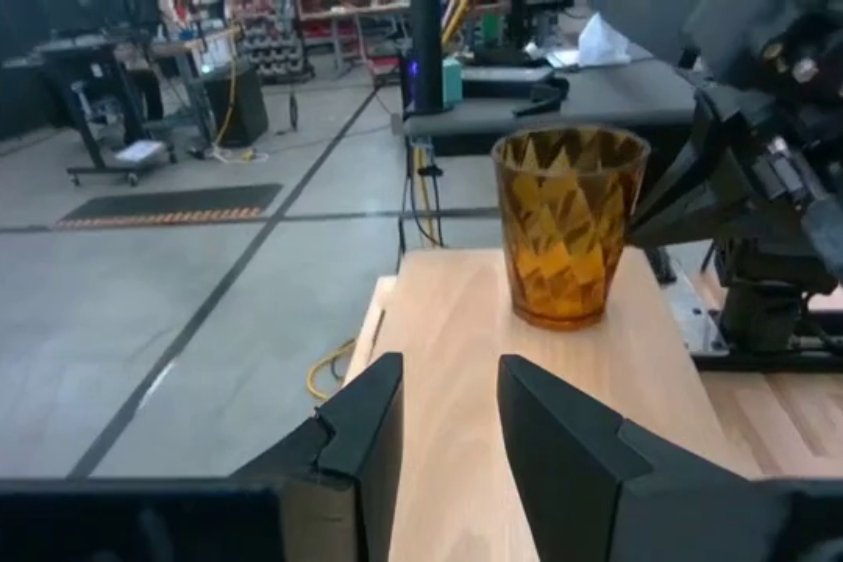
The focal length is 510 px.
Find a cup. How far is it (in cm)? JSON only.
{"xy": [569, 222], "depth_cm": 28.5}
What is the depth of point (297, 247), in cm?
258.4
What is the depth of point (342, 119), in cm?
446.3
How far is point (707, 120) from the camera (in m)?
0.244
